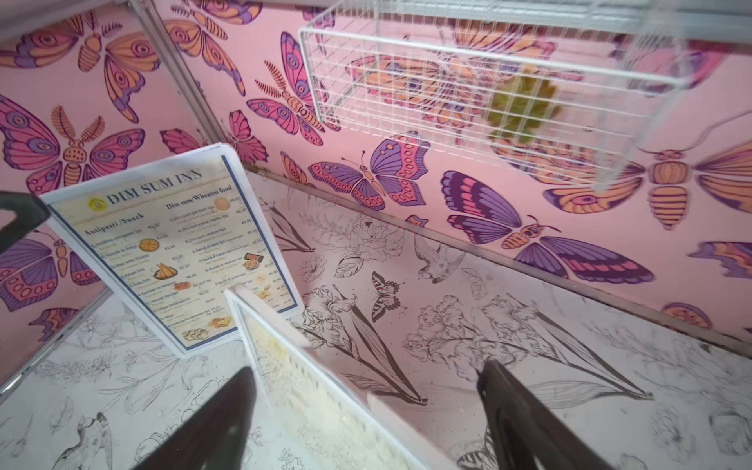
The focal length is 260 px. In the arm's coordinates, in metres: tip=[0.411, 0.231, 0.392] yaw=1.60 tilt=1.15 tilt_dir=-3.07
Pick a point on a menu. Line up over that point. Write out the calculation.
Menu: at (165, 226)
Going straight down, the gripper lands at: (382, 413)
Gap right in the image ≈ -0.292 m
Gap up in the image ≈ 0.209 m
Image right, in the arm's axes = (cos(yaw), sin(yaw)) = (cos(1.60), sin(1.60)) = (-0.029, 1.000)
Image up, in the arm's axes = (-sin(yaw), cos(yaw)) = (-1.000, -0.029)
Move = gap right × image right + gap up × image up = -0.292 × (-0.029, 1.000) + 0.209 × (-1.000, -0.029) = (-0.201, -0.298) m
Goal = tip + move = (0.411, 0.231) + (-0.201, -0.298) = (0.210, -0.067) m
Length of the move = √((-0.201)² + (-0.298)²) = 0.359 m
Lined up to begin with (within 0.02 m)? 0.359 ≥ 0.02, so no
